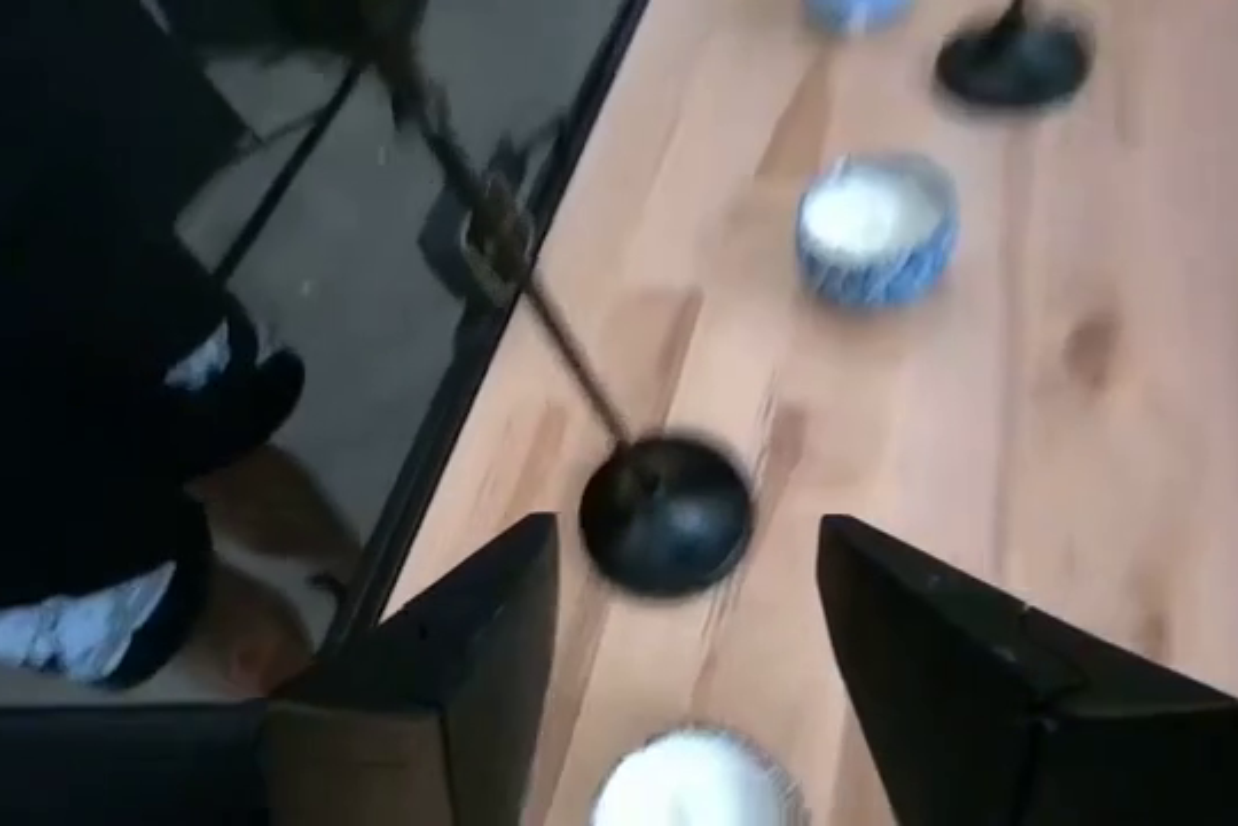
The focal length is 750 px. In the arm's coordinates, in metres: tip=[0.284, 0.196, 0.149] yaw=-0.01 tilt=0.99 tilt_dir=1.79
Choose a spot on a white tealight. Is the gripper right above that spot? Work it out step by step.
White tealight: pixel (691, 781)
Where the gripper would land: (827, 740)
Error right in the image ≈ -0.037 m
Error up in the image ≈ -0.014 m
Image right, in the arm's axes = (cos(yaw), sin(yaw)) = (cos(-0.01), sin(-0.01)) = (1.000, -0.010)
Image up, in the arm's axes = (-sin(yaw), cos(yaw)) = (0.010, 1.000)
Move = error right * image right + error up * image up = -0.037 * (1.000, -0.010) + (-0.014) * (0.010, 1.000) = (-0.037, -0.014) m
Target = tip + move = (0.284, 0.196) + (-0.037, -0.014) = (0.247, 0.182) m
Length of the move = sqrt((-0.037)^2 + (-0.014)^2) = 0.040 m
Lined up (within 0.02 m)? 0.040 >= 0.02, so no
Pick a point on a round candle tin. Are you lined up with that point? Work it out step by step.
Round candle tin: pixel (879, 207)
Where the gripper would land: (827, 740)
Error right in the image ≈ 0.050 m
Error up in the image ≈ 0.188 m
Image right, in the arm's axes = (cos(yaw), sin(yaw)) = (cos(-0.01), sin(-0.01)) = (1.000, -0.010)
Image up, in the arm's axes = (-sin(yaw), cos(yaw)) = (0.010, 1.000)
Move = error right * image right + error up * image up = 0.050 * (1.000, -0.010) + 0.188 * (0.010, 1.000) = (0.052, 0.188) m
Target = tip + move = (0.284, 0.196) + (0.052, 0.188) = (0.336, 0.384) m
Length of the move = sqrt(0.052^2 + 0.188^2) = 0.195 m
Lined up (within 0.02 m)? 0.195 >= 0.02, so no
